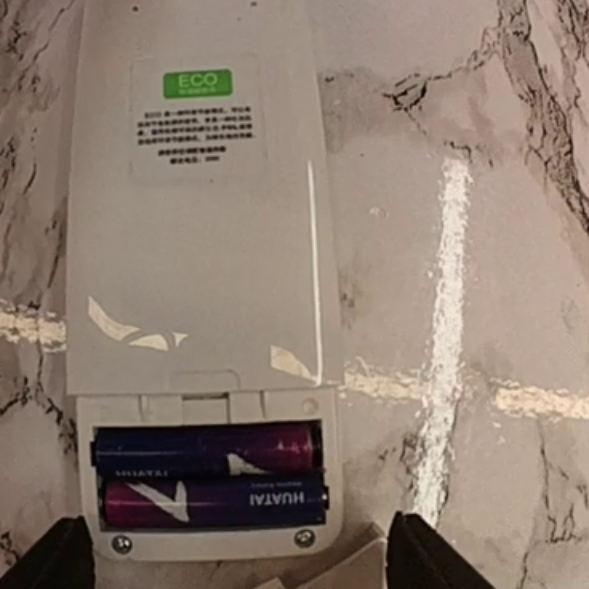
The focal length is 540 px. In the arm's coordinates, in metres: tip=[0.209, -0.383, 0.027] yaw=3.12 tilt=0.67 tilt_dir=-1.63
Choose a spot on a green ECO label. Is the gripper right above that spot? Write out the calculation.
Green ECO label: pixel (186, 82)
Spot straight below the gripper: (239, 542)
Gap right in the picture ≈ -0.010 m
Gap up in the picture ≈ 0.095 m
Picture right, in the arm's axes = (cos(yaw), sin(yaw)) = (cos(3.12), sin(3.12)) = (-1.000, 0.022)
Picture up, in the arm's axes = (-sin(yaw), cos(yaw)) = (-0.022, -1.000)
Move = gap right * picture right + gap up * picture up = -0.010 * (-1.000, 0.022) + 0.095 * (-0.022, -1.000) = (0.008, -0.095) m
Target = tip + move = (0.209, -0.383) + (0.008, -0.095) = (0.217, -0.478) m
Length of the move = sqrt(0.008^2 + (-0.095)^2) = 0.095 m
Lined up (within 0.02 m)? 0.095 >= 0.02, so no
